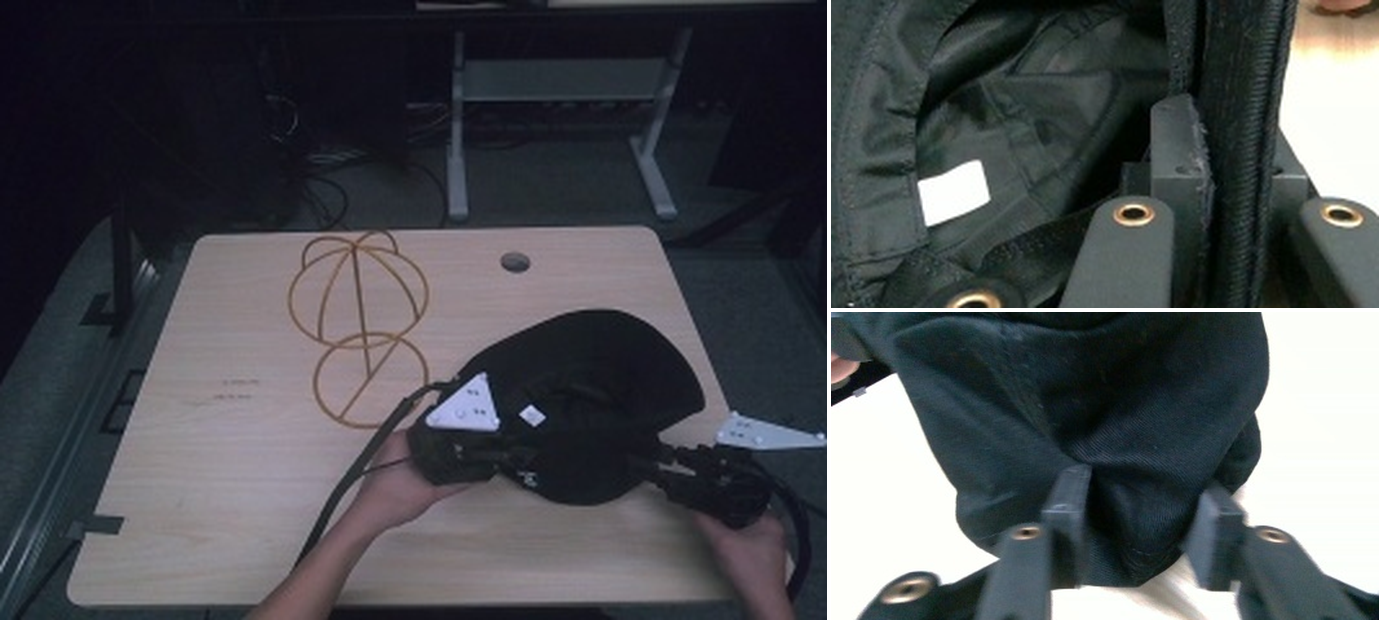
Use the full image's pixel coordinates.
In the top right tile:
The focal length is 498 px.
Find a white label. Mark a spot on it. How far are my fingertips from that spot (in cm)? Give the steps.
Where the fingertips would meet: pixel (1204, 138), depth ≈ 11.4 cm
White label: pixel (953, 192), depth ≈ 22.6 cm
Forward = object depth - fingertip depth = 22.6 - 11.4 = 11.2 cm
Right of the fingertips ≈ -10.5 cm
Down from the fingertips ≈ 3.3 cm
Straight-line distance = √(forward² + right² + down²) = √(11.2² + (-10.5)² + 3.3²) = 15.7 cm
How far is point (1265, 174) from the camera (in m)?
0.077
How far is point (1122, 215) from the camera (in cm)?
7.4
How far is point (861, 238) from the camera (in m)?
0.203
